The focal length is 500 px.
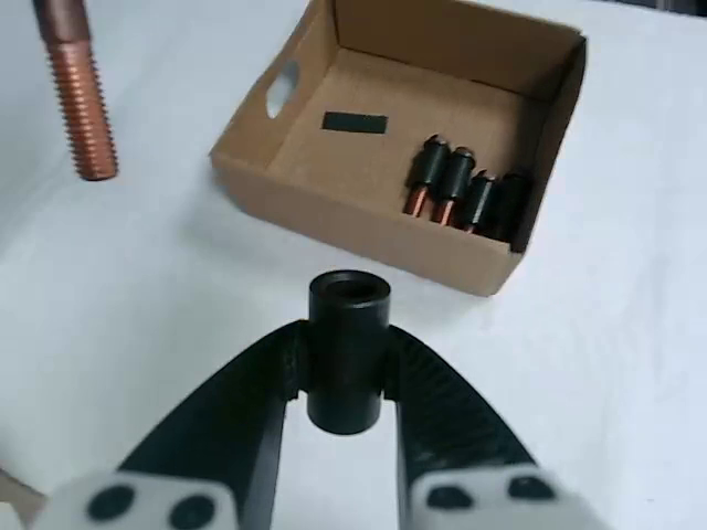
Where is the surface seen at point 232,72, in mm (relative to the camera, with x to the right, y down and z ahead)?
(-108, -160, 414)

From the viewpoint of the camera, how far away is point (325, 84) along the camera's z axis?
0.40 metres

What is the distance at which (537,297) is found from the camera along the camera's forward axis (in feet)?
1.03

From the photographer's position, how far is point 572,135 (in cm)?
36.7

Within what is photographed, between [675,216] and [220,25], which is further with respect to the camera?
[220,25]

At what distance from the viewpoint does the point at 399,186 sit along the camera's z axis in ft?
1.17

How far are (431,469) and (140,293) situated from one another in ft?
0.96

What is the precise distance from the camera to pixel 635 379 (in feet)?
0.95

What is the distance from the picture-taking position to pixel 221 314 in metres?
0.32

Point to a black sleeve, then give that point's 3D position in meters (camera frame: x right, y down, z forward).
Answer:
[348,320], at (-0.004, 0.014, 0.124)

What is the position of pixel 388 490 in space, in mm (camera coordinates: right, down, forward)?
(14, 122, 271)

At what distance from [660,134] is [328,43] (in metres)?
0.26

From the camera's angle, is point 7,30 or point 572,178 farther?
point 7,30

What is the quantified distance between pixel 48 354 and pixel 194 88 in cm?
22.9

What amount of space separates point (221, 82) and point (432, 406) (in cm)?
37.9

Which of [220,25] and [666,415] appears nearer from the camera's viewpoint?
[666,415]

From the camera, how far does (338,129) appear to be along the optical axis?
380mm

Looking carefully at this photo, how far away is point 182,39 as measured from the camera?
1.425 ft
